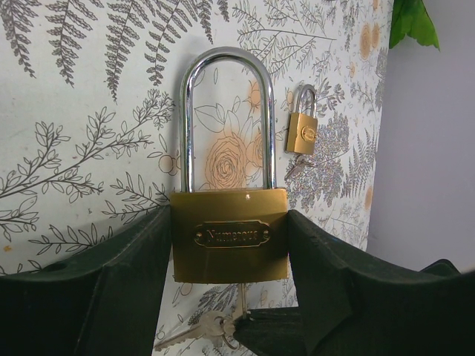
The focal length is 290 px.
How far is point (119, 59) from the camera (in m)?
0.120
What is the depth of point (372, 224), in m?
0.528
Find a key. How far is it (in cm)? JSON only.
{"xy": [208, 328], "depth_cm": 17.7}
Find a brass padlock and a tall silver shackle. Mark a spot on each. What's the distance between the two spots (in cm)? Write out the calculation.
Brass padlock: pixel (230, 231), depth: about 13.7 cm
Tall silver shackle: pixel (221, 53), depth: about 14.2 cm
Gap across the image: about 8.6 cm
Depth gap = 14.2 - 13.7 = 0.5 cm
Distance = sqrt(gap across the image^2 + depth gap^2) = sqrt(8.6^2 + 0.5^2) = 8.6 cm
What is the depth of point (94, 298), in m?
0.067
